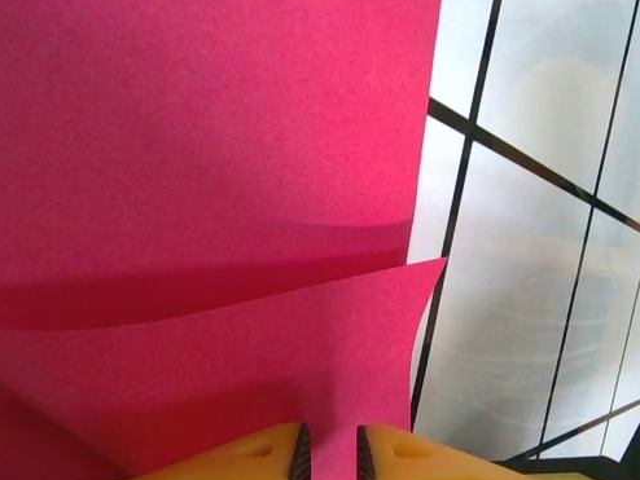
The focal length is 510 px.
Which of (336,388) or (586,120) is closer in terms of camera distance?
(336,388)

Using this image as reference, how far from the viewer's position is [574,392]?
0.220 meters

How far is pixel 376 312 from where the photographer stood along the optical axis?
10.3 cm

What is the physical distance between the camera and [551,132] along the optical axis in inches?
6.29

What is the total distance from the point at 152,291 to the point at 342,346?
0.040 metres

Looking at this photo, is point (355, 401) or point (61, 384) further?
point (355, 401)

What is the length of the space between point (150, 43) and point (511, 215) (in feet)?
0.372

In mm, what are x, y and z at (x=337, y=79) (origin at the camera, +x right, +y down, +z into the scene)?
(3, -29, 92)

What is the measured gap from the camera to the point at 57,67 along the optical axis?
0.061 m

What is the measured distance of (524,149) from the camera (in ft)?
0.485

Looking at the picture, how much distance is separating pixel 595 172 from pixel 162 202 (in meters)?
0.176

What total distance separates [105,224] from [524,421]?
0.169m

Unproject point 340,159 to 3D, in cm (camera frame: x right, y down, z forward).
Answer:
(0.4, -1.5, 9.6)

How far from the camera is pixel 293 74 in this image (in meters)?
0.085

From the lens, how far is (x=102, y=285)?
0.223 ft

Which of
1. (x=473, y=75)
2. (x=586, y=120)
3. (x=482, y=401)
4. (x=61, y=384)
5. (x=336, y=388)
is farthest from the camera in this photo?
(x=586, y=120)

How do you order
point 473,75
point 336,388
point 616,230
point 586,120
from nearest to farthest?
point 336,388
point 473,75
point 586,120
point 616,230

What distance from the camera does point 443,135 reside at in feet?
0.388

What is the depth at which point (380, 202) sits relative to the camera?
0.347ft

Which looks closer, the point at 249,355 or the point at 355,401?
the point at 249,355

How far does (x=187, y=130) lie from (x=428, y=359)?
0.280 feet

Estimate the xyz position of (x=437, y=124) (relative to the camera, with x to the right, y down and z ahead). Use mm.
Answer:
(26, -26, 116)

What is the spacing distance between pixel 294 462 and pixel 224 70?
58 mm
